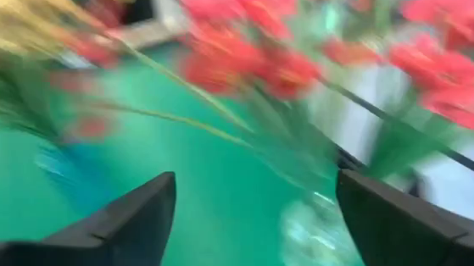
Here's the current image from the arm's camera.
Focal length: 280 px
end effector lateral offset to the blue vase ... left: 22 cm
gripper advance needed to reach the blue vase ... 23 cm
